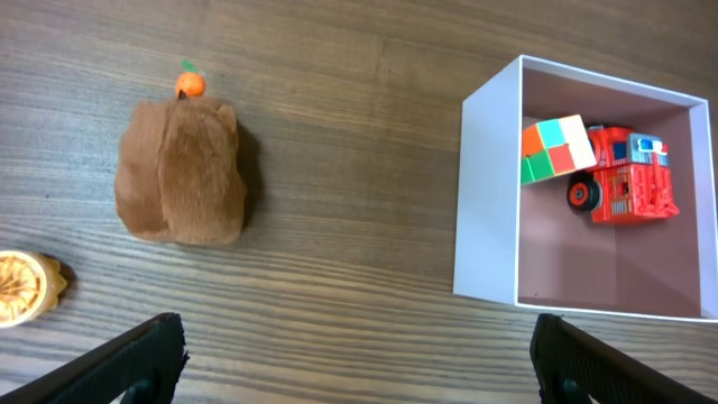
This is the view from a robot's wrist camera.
[request] Is the target, the coloured cube seen at (557,150), left or right of where the fingers are?
Options: left | right
[reply] right
[request] What's the approach distance from the fingertips to the brown plush toy?
Options: 0.07 m | 0.13 m | 0.04 m | 0.23 m
[reply] 0.13 m
[request] does the gripper's pointing line pass within 0.04 m of the brown plush toy
Options: No | Yes
[reply] No
[request] Along the tool's pointing axis, how far past the tip is the coloured cube seen at (557,150)?
Options: 0.45 m | 0.24 m
[reply] 0.24 m
